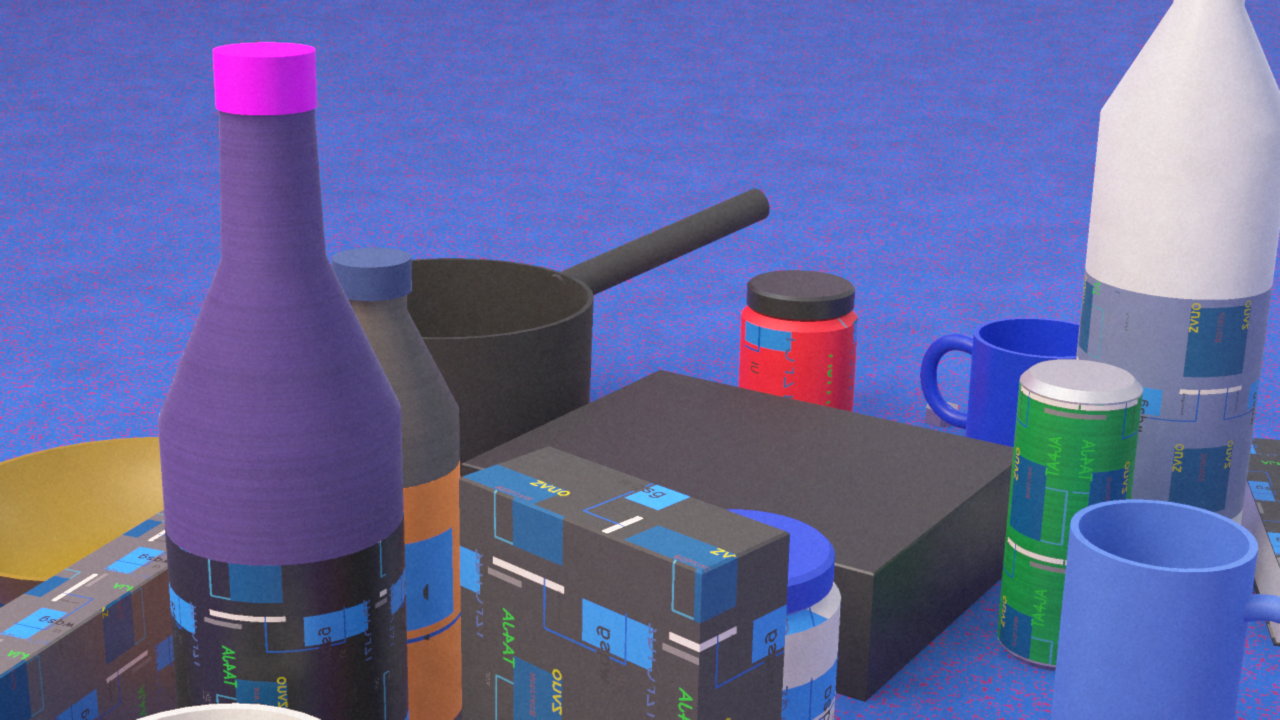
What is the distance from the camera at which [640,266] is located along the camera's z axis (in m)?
1.110

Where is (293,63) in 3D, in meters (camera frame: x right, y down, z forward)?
(-0.102, -0.087, 0.523)

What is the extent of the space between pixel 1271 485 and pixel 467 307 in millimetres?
486

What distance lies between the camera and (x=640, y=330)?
4.253 ft

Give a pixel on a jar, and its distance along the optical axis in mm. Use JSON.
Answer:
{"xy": [800, 337], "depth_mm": 1040}

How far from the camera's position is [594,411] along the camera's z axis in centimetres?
94.5

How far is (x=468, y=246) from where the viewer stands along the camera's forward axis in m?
1.520

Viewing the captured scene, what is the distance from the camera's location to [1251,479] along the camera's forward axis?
93.8cm

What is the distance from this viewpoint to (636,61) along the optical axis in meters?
2.547

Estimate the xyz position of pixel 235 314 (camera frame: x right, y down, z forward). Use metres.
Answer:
(-0.122, -0.014, 0.537)

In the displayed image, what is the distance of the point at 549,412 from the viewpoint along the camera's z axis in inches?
39.10

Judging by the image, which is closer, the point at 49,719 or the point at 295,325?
the point at 295,325

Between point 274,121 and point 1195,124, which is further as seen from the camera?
point 1195,124

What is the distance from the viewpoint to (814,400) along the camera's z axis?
3.454 ft

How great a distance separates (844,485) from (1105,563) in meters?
0.211

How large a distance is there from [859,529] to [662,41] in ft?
6.658

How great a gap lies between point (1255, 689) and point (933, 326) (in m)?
0.556

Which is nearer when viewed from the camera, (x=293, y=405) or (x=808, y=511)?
(x=293, y=405)
